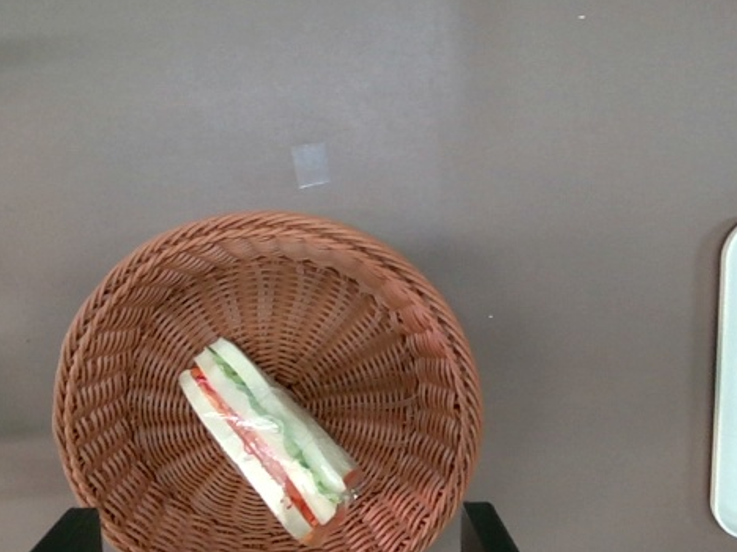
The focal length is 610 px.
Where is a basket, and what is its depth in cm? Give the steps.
Location: (334, 313)
Endpoints: (54, 411), (481, 411)
Apparent size = 481 - 54 = 427 px
True size ≈ 29.4 cm
Depth = focal length × true size / apparent size = 610 × 29.4 / 427 = 42.0 cm
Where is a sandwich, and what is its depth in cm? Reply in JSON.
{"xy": [303, 474], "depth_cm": 36.9}
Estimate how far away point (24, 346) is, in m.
0.47
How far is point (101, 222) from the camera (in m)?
0.45
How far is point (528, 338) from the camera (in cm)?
46.9
